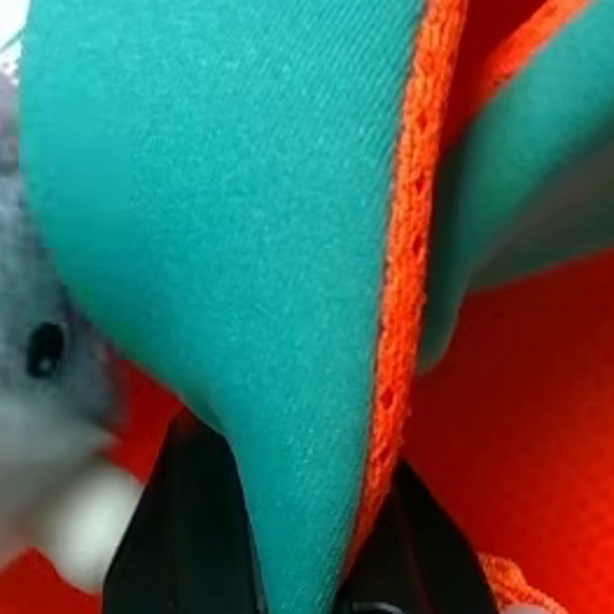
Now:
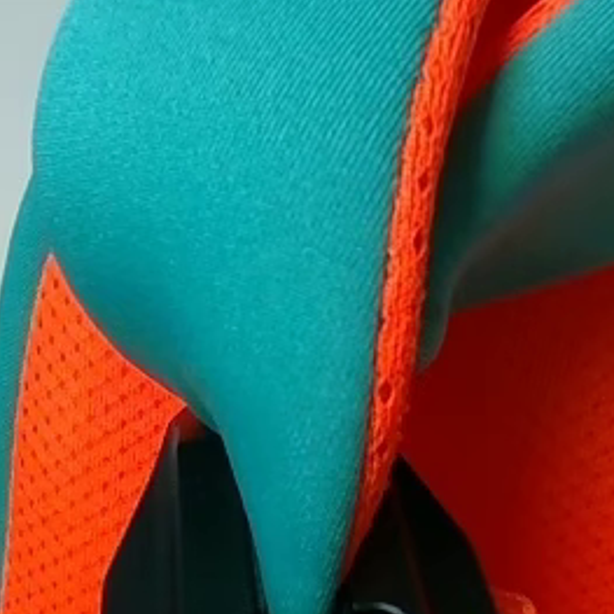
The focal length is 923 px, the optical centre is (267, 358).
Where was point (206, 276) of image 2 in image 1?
moved
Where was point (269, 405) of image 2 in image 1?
moved
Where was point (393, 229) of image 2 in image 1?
moved
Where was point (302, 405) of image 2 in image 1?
moved
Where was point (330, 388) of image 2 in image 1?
moved
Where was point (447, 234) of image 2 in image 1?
on the gripper
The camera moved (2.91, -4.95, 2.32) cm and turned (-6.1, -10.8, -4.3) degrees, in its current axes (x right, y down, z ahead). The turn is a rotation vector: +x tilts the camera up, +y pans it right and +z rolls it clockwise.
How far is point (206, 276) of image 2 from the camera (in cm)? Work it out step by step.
In image 1: it moved, so can't triangulate
Depth: about 9.2 cm
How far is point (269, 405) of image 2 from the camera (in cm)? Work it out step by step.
In image 1: it moved, so can't triangulate
Depth: about 9.0 cm
